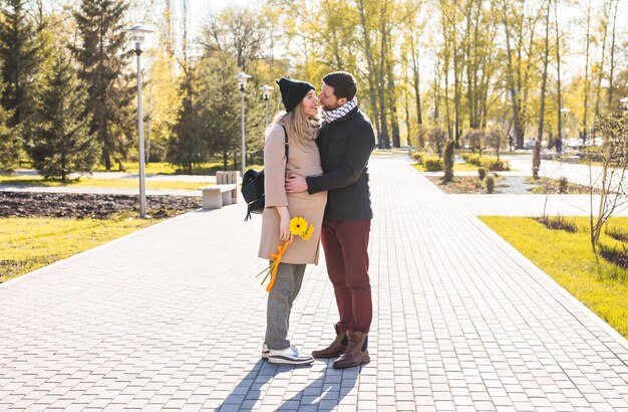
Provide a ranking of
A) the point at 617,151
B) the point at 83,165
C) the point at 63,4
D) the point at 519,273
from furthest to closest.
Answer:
1. the point at 63,4
2. the point at 83,165
3. the point at 617,151
4. the point at 519,273

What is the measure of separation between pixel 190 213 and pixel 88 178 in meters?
12.3

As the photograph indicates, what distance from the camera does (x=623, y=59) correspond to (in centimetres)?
5022

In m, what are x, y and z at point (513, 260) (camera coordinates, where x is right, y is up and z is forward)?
(2.51, -0.69, 9.21)

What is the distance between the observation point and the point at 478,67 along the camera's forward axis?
177 ft

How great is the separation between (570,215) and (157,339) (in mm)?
11216

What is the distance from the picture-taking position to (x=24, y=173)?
96.3 ft

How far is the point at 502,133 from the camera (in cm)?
3525

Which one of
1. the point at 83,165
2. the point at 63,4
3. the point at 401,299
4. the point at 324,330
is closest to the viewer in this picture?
the point at 324,330

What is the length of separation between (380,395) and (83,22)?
3104 cm

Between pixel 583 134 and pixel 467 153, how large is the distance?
12.4 meters

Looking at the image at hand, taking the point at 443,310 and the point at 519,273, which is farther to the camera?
the point at 519,273

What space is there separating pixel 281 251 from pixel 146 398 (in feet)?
4.12

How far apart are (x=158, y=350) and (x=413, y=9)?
51237 millimetres

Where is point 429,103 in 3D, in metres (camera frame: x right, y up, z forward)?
(10.30, 9.14, 65.06)

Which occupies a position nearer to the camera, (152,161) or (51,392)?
(51,392)

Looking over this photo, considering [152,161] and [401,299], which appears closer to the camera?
[401,299]

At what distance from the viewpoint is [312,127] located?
4859 mm

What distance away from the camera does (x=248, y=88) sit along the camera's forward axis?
3500 cm

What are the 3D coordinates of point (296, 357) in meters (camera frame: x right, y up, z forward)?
(-0.12, -1.02, 4.95)

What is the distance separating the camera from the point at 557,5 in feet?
172

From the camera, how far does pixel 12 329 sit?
235 inches

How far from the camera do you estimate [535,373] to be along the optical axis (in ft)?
15.6
